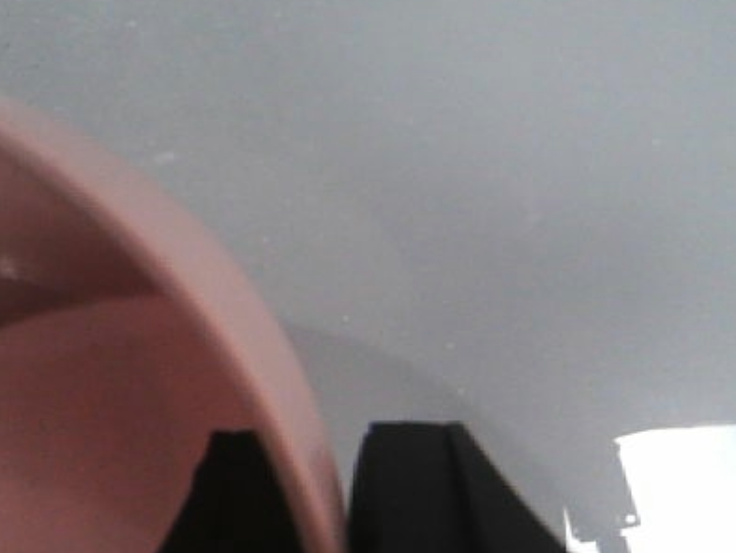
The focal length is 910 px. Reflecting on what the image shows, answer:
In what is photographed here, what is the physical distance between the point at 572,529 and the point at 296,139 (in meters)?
0.101

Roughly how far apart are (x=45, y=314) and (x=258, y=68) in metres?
0.075

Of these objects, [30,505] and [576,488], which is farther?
[576,488]

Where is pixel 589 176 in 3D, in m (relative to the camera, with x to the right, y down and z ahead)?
(0.047, -0.021, 0.195)

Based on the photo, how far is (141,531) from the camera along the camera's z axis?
0.160m

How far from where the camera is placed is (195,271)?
185 mm

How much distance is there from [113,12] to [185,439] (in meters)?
0.100

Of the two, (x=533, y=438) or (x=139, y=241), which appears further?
(x=533, y=438)

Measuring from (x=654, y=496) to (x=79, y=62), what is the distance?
154 mm

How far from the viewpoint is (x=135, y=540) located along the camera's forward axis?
0.160 meters

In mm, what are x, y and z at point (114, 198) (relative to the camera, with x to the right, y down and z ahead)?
(-50, -15, 178)

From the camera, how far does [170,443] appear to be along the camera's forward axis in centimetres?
15.9

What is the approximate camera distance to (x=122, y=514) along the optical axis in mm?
160

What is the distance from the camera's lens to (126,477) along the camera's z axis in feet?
0.525

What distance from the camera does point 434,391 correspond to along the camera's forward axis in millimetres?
198

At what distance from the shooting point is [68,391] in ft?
0.522

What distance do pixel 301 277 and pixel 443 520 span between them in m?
0.106

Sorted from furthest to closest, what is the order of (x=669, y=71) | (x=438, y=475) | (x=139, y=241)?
1. (x=669, y=71)
2. (x=139, y=241)
3. (x=438, y=475)

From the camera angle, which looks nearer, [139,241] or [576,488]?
[139,241]

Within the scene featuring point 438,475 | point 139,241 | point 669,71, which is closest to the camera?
point 438,475

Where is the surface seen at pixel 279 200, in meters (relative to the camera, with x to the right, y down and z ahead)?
(-0.020, -0.017, 0.200)

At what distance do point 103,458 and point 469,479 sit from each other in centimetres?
8.3

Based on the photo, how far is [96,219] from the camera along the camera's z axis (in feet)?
0.470
